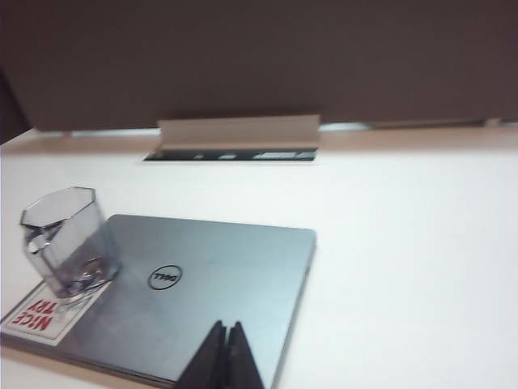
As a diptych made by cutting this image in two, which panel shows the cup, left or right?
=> left
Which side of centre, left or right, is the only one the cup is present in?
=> left
